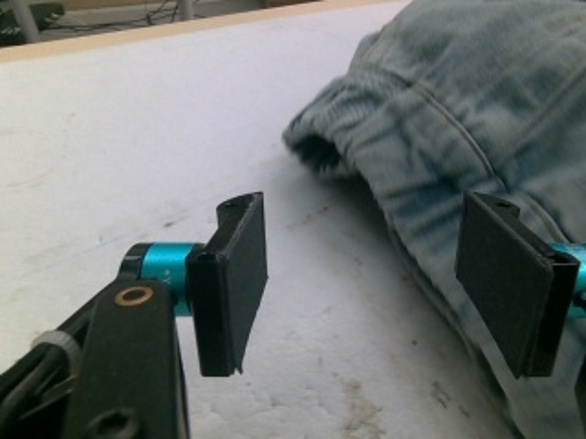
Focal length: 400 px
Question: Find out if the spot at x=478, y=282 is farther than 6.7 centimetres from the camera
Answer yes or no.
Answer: Yes

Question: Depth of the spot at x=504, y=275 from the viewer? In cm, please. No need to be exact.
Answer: Looking through the camera, the spot at x=504, y=275 is about 8 centimetres away.

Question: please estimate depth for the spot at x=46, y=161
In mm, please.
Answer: The depth of the spot at x=46, y=161 is 223 millimetres.

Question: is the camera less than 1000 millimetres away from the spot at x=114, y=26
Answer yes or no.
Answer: No

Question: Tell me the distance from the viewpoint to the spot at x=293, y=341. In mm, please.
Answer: From the lens, the spot at x=293, y=341 is about 154 millimetres away.

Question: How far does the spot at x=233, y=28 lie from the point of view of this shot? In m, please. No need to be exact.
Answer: The spot at x=233, y=28 appears at a camera distance of 0.37 metres.

